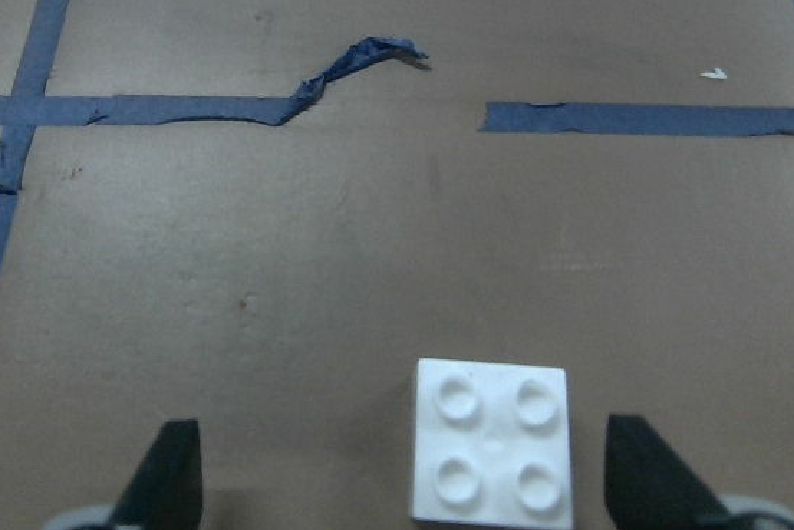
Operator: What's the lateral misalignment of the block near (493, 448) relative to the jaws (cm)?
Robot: Right 1.8 centimeters
